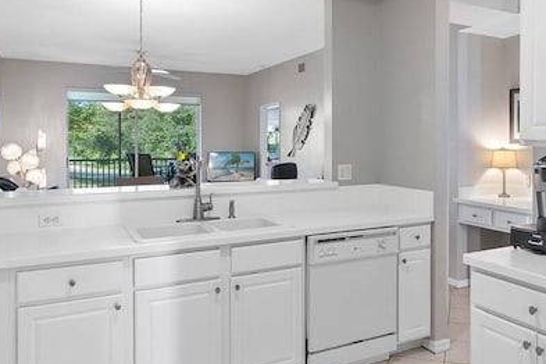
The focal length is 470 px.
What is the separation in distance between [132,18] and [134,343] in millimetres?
4053

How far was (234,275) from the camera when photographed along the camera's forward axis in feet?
7.93

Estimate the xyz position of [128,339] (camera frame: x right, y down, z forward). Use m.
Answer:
(-0.63, 0.70, 2.27)

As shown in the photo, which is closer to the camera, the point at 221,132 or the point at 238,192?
the point at 238,192

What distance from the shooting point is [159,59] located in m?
7.86

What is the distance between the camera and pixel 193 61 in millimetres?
8120

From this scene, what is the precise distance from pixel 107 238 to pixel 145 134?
23.3 ft

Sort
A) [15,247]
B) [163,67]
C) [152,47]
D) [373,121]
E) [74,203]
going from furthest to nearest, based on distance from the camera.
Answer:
[163,67] > [152,47] > [373,121] > [74,203] > [15,247]

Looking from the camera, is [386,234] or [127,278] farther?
[386,234]

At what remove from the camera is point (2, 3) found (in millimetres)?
4736

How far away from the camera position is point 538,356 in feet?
5.08

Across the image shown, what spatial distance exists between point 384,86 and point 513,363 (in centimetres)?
221

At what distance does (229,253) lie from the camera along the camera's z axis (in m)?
2.41

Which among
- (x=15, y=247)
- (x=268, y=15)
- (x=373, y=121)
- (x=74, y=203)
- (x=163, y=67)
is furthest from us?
(x=163, y=67)

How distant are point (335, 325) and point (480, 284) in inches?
42.1

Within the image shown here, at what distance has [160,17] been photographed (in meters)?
5.23

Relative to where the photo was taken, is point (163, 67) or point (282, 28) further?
point (163, 67)

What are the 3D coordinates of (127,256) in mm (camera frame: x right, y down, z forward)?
(-633, 322, 2228)

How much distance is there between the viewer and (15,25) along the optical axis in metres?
5.68

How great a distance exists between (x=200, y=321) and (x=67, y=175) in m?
6.98

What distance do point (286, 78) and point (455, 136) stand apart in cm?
419

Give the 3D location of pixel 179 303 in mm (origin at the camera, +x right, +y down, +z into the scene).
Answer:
(-420, 559, 2324)

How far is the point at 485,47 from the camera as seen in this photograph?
404 cm
